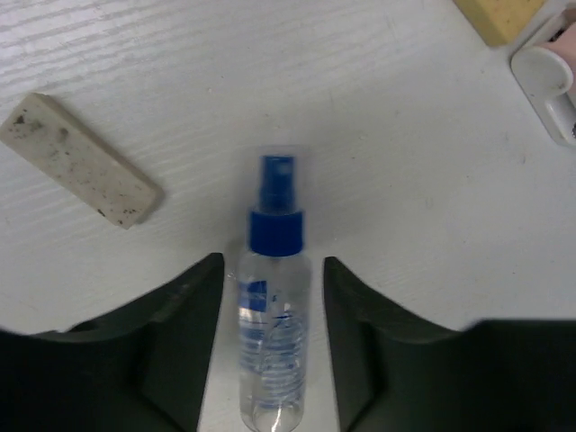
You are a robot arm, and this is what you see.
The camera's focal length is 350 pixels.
**Question:** How far from the camera would you say pixel [51, 242] is?
A. 93 millimeters B. 142 millimeters
**Answer:** B

**Question:** How far from the camera would you say pixel [280, 194] is?
A. 207 millimeters B. 138 millimeters
**Answer:** B

**Question:** How far from the camera would you say pixel [493, 76] is?
A. 156 millimeters B. 259 millimeters C. 717 millimeters D. 431 millimeters
**Answer:** A

